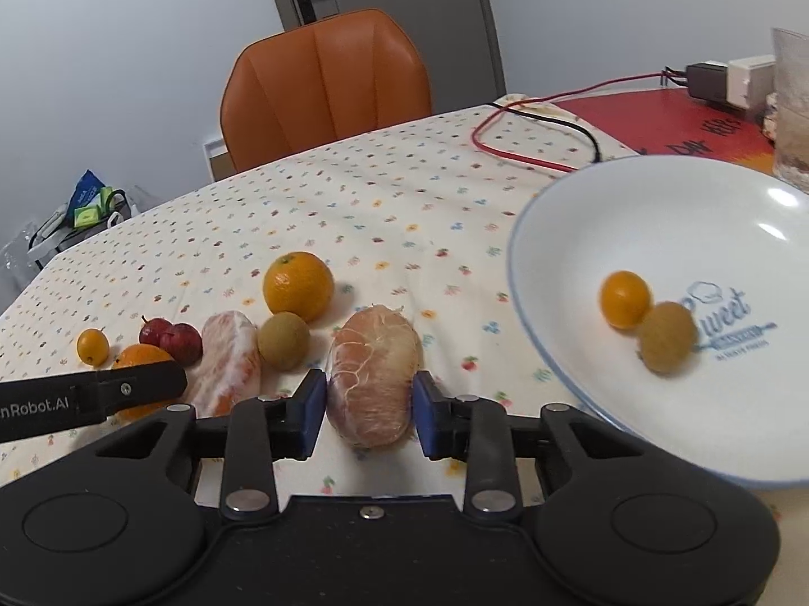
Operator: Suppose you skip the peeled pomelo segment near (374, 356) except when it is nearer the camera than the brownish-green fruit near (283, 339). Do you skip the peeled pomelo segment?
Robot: No
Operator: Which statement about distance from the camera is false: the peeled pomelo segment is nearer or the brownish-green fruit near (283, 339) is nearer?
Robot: The brownish-green fruit is nearer
